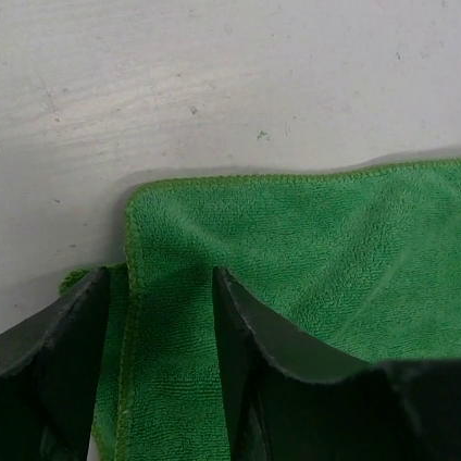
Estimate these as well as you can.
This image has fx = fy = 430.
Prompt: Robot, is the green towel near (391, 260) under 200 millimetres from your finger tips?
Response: Yes

